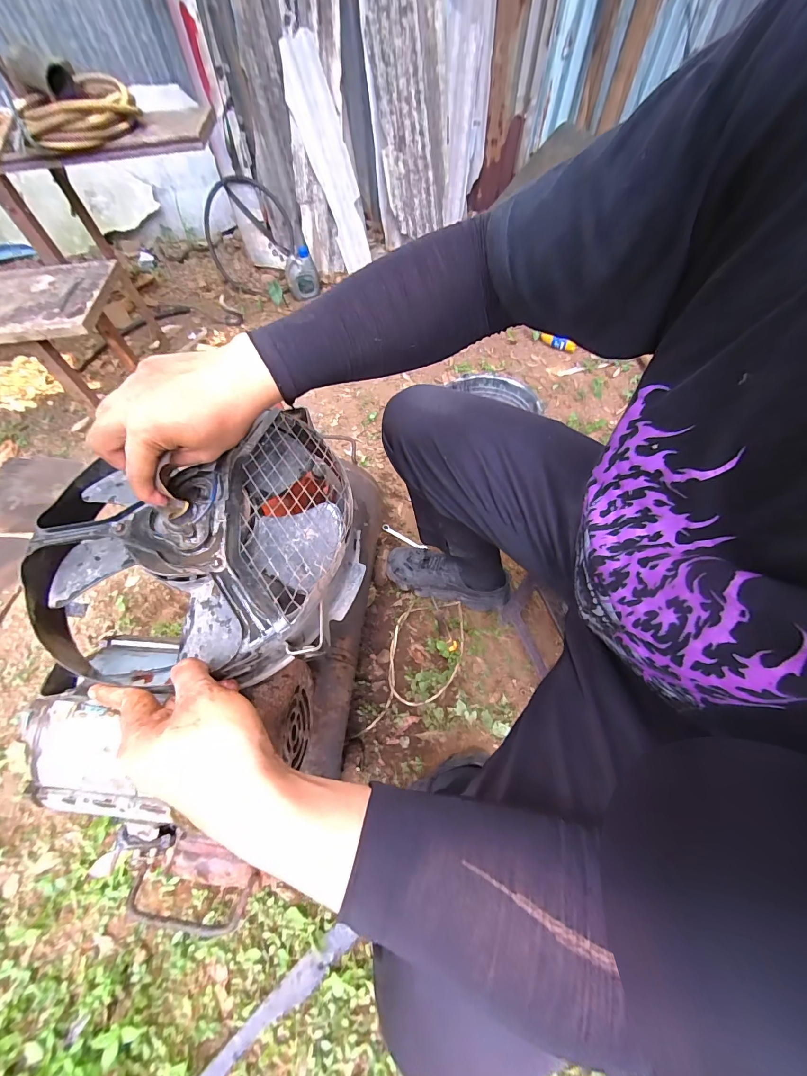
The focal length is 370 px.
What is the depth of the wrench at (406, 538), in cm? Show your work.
Edge pixels: (382, 526), (426, 549)
Physical span across the line of sight ≈ 13.7 cm
Apparent span = sqrt((426 - 382)^2 + (549 - 526)^2) = 50 px
Distance = focal length * physical span / apparent span = 370 * 13.7 / 50 = 101.4 cm
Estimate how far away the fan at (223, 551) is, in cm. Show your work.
Edge pixels: (21, 562), (364, 564)
Physical span across the line of sight ≈ 32.3 cm
Apparent span = sqrt((364 - 21)^2 + (564 - 562)^2) = 343 px
Distance = focal length * physical span / apparent span = 370 * 32.3 / 343 = 34.8 cm
